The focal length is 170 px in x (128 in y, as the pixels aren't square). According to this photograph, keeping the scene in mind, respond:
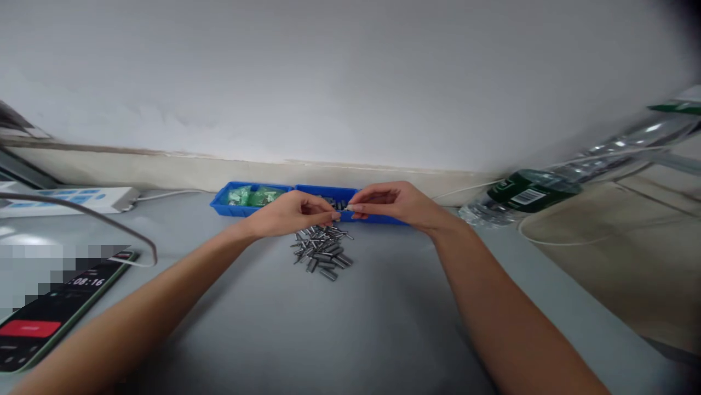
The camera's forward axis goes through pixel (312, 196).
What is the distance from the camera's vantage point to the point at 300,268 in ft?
0.933

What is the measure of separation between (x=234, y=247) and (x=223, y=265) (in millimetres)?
35

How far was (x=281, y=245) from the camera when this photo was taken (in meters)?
0.318

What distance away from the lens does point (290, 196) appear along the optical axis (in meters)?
0.232

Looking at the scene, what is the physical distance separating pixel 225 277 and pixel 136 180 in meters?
0.376

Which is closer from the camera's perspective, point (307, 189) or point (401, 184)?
point (401, 184)

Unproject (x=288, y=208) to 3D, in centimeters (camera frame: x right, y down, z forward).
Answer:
(-3.1, 2.0, 22.2)

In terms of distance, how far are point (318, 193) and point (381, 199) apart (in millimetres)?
158

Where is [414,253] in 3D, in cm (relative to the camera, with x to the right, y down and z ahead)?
(18.8, 14.0, 31.8)

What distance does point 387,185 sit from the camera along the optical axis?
24.4 cm

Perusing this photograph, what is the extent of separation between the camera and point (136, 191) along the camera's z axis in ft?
1.291

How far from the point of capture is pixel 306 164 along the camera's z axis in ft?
1.154

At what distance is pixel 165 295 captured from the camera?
0.177 m

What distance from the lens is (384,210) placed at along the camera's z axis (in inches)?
9.18

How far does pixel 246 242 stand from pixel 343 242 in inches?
7.57

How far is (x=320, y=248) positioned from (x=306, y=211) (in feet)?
0.331

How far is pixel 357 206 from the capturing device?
0.249 meters

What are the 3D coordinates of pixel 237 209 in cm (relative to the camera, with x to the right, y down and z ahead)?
(-15.3, 3.4, 34.7)

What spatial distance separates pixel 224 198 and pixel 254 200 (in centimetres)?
6.6
